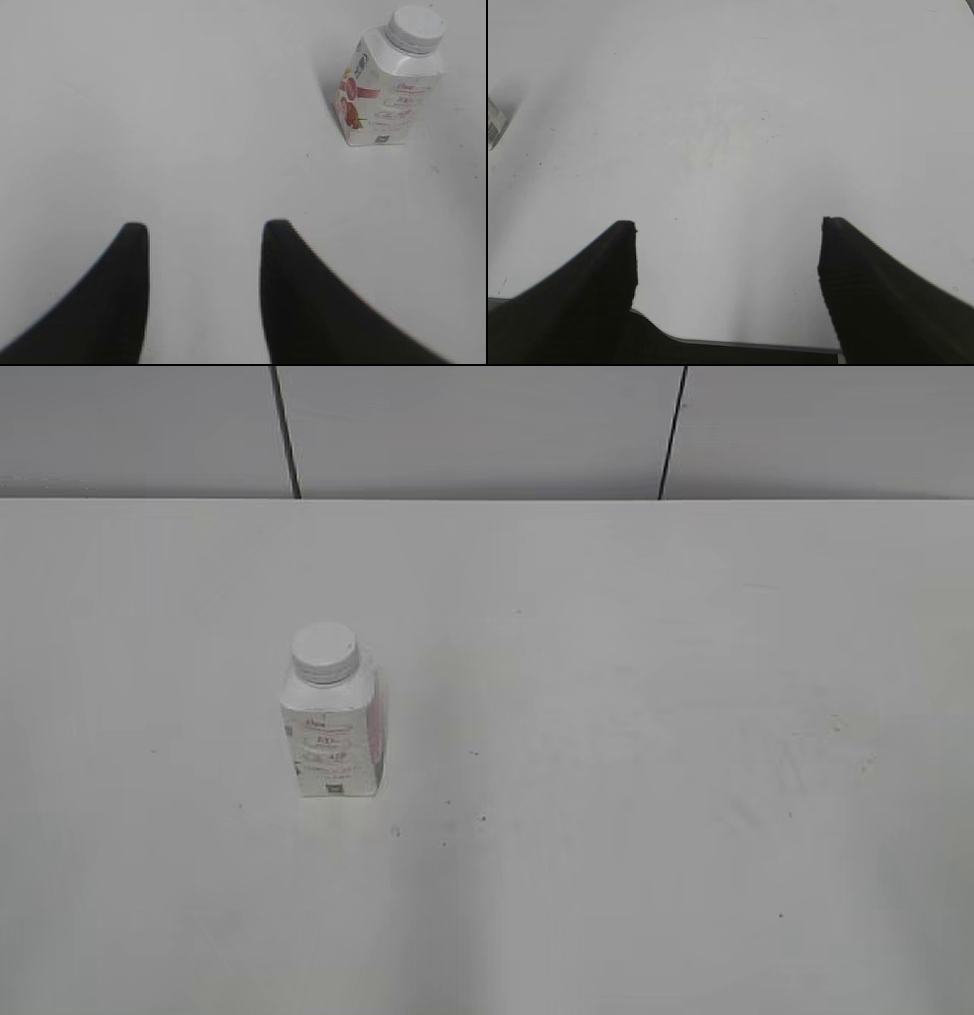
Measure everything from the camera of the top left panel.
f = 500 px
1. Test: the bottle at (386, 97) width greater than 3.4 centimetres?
yep
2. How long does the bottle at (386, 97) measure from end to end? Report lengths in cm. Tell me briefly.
Estimated 12.7 centimetres.
